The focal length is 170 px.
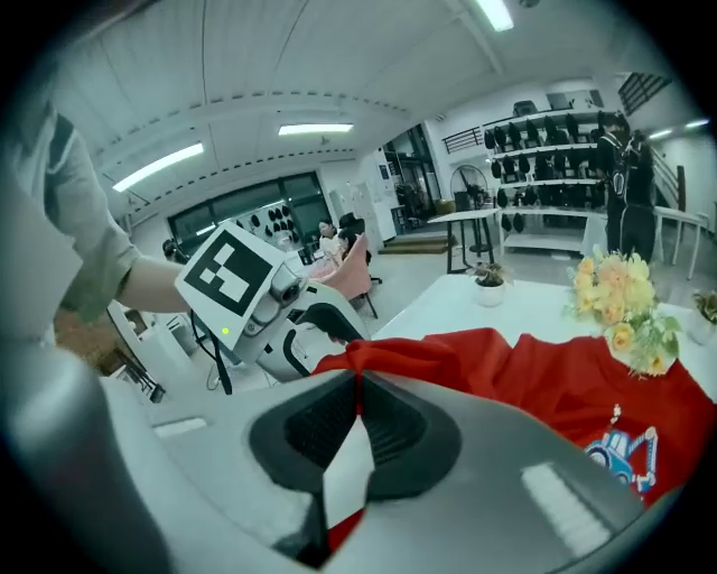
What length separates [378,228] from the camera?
14.149 feet

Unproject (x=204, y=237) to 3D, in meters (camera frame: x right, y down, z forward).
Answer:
(-3.286, -1.073, 2.821)

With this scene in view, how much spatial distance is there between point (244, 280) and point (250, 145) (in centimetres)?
355.8

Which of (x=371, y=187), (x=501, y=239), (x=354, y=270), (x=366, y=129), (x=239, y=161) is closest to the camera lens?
(x=354, y=270)

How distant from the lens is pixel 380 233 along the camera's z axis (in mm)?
4369

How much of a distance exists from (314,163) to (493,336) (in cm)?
470.8

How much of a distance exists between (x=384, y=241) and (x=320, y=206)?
1947 millimetres

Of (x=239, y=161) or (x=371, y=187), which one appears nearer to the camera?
(x=239, y=161)

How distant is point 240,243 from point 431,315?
0.315 m

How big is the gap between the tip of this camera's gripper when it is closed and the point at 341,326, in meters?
0.094

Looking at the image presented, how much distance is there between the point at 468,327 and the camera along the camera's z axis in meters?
0.243

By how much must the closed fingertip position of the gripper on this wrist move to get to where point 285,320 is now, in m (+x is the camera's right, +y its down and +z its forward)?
(-0.065, -0.020, 0.053)

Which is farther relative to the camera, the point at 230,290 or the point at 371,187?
the point at 371,187

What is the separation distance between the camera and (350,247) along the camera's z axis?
65.56 inches

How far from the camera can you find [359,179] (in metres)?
4.196

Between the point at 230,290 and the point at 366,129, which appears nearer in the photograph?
the point at 230,290

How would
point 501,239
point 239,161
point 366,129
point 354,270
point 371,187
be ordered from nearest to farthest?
point 354,270 → point 501,239 → point 239,161 → point 366,129 → point 371,187

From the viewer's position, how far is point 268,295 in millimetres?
141

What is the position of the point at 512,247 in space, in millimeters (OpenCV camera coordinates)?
(2595, -664, 2193)

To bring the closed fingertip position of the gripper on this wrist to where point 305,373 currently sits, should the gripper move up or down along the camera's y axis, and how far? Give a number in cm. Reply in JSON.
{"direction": "down", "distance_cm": 3.3}

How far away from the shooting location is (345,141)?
127.32 inches

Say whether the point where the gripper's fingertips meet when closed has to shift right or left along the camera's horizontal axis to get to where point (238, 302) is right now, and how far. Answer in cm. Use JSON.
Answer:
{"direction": "left", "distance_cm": 8.4}

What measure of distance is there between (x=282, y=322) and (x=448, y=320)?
266 mm

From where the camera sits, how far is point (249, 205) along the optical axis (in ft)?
10.566

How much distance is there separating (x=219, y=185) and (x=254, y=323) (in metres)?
4.229

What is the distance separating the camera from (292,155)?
310.6 centimetres

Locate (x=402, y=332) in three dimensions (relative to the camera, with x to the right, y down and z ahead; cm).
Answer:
(8.2, 8.2, 29.2)
